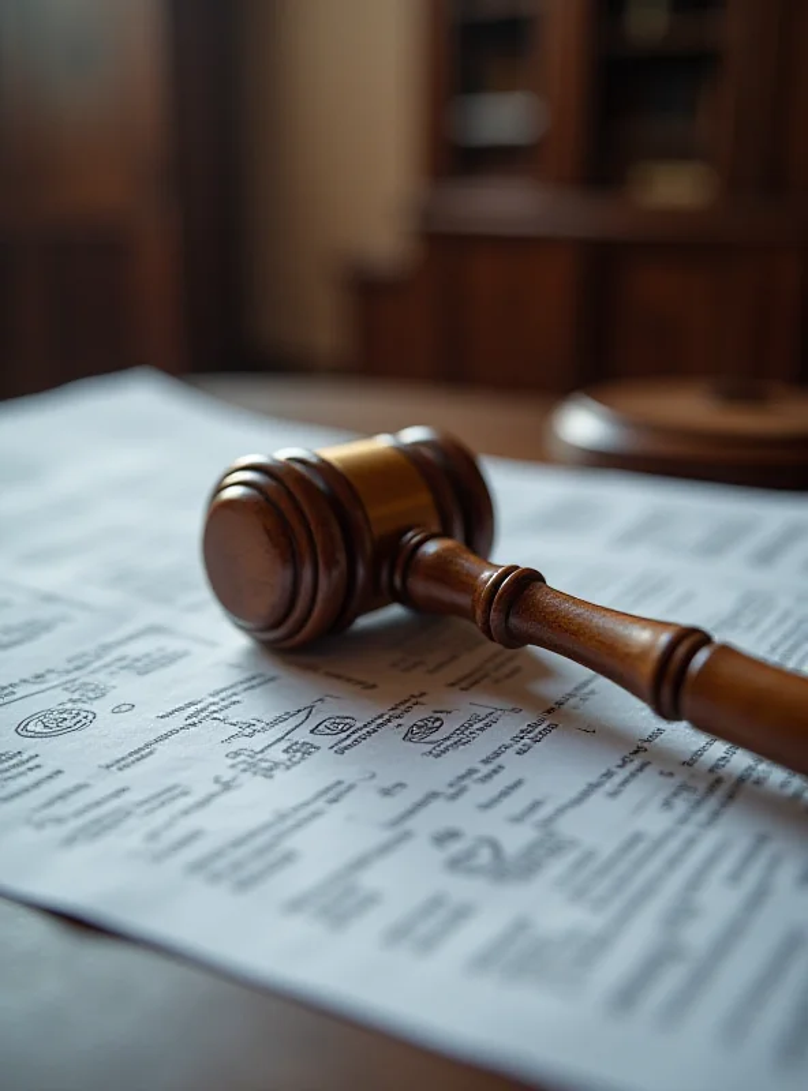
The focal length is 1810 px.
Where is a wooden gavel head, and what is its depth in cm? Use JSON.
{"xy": [335, 528], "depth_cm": 43.9}
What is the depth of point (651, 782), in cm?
38.6
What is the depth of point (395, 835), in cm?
36.5
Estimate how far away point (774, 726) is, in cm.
36.7
